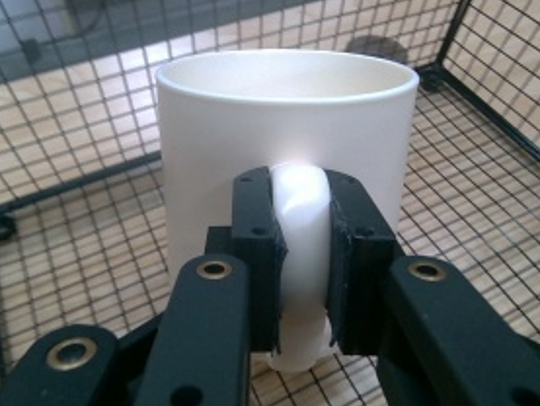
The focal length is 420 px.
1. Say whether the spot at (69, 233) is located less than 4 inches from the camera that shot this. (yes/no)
no
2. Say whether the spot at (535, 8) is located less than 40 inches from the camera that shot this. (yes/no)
yes
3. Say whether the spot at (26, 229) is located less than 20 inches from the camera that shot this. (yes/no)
yes
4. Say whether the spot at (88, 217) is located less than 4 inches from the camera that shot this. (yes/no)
no
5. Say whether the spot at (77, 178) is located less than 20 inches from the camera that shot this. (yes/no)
yes
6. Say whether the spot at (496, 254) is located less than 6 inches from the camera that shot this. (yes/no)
no
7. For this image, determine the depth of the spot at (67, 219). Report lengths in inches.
about 9.1 inches
